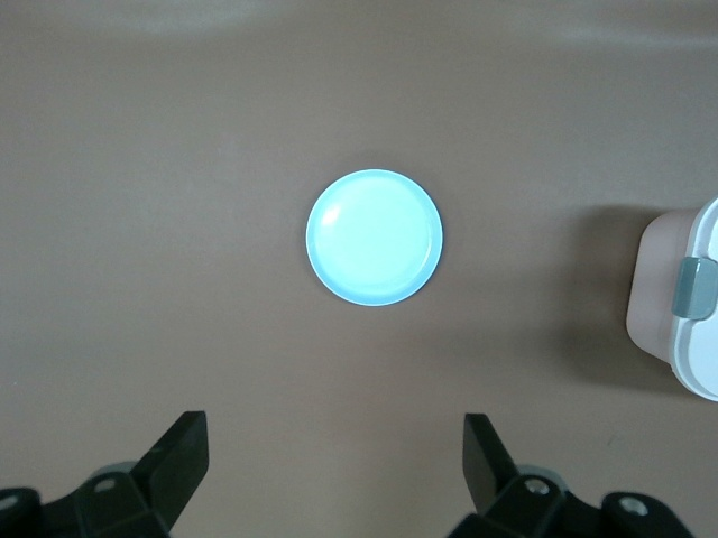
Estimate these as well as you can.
(1) Guess how far the spot at pixel (x=573, y=381) is from the lens. Roughly is fine.
Solution: 621 mm
(2) Based on this photo, what's the distance between the spot at pixel (x=573, y=381) and the spot at pixel (x=88, y=110)? Roughly is fine.
Solution: 788 mm
(3) Next, the distance between the spot at pixel (x=47, y=497) and the spot at pixel (x=544, y=33). Roughly is fine.
Solution: 983 mm
(4) Tell me the distance between the camera and the spot at pixel (x=544, y=33). Roughly is fine.
Solution: 581 mm
(5) Depth of the spot at pixel (x=376, y=312) from the viewer? Roughly is fine.
Solution: 619 mm
(6) Could you estimate how far the spot at pixel (x=47, y=497) is from the camera? Roughly is fine.
Solution: 653 mm
(7) Camera distance of the spot at pixel (x=119, y=377)? Roughly is fine.
Solution: 635 mm
(8) Please report the distance between the lens and the spot at pixel (x=88, y=110). Roughly is fine.
Solution: 603 mm
